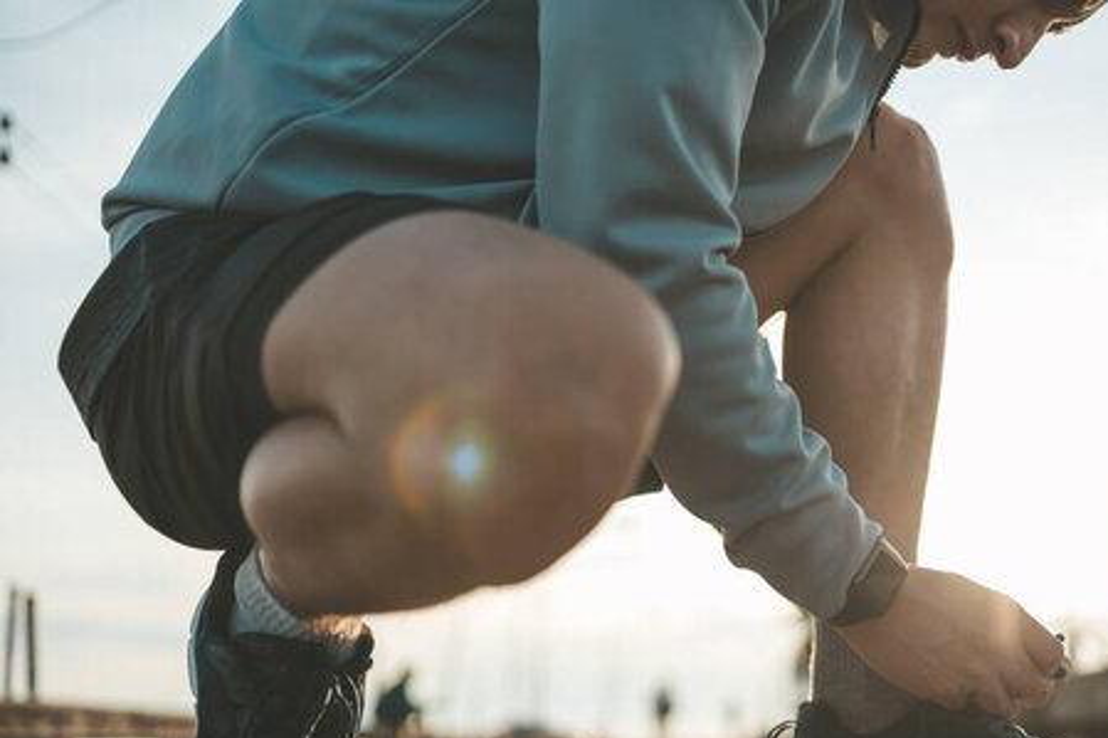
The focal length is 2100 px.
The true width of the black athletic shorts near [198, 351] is 0.39 m.
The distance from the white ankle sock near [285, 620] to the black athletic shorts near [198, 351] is 0.19 m.
